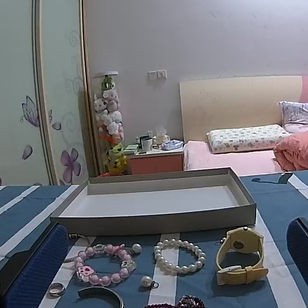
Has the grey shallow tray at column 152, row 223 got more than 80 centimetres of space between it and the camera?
no
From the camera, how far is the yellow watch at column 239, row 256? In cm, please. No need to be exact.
That's 30 centimetres.
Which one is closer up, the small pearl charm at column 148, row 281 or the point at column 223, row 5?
Going with the small pearl charm at column 148, row 281.
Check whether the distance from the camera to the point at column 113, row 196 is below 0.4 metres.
no
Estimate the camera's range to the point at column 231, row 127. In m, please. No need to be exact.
Somewhere near 2.30 metres.
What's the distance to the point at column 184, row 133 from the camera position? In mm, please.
The point at column 184, row 133 sits about 2376 millimetres away.
